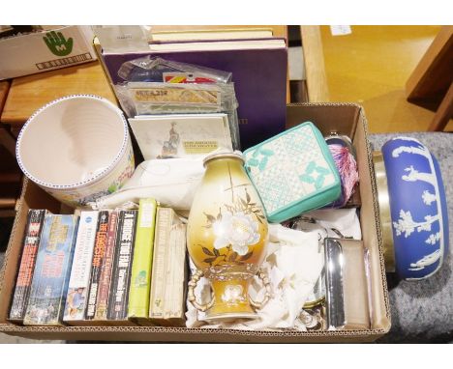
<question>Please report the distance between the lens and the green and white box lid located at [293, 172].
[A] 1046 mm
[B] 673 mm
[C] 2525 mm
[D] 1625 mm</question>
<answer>A</answer>
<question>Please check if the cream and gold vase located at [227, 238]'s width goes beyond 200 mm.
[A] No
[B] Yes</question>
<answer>A</answer>
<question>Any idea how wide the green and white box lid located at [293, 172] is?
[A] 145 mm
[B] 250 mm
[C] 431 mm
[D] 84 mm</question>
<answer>A</answer>
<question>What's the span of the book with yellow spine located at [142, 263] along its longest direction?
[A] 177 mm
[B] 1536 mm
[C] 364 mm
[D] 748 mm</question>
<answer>A</answer>
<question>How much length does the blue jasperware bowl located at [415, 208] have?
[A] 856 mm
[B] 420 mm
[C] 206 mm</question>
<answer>C</answer>
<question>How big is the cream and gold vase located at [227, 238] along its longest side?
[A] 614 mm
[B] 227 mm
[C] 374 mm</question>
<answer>B</answer>
